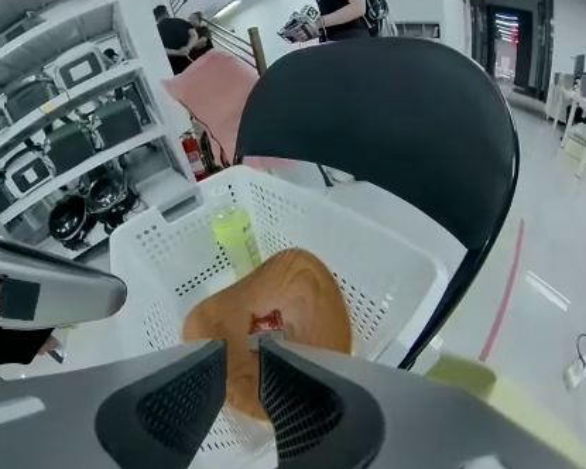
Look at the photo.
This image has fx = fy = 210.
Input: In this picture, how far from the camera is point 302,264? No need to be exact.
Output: Maybe 0.34 m.
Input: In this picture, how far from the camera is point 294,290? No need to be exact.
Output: Maybe 0.35 m.
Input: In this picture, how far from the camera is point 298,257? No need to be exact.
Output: Maybe 0.34 m.
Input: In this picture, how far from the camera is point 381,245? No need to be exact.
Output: Maybe 0.21 m.
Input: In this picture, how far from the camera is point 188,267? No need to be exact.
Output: Maybe 0.37 m.
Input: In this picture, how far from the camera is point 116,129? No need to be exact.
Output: Maybe 0.90 m.
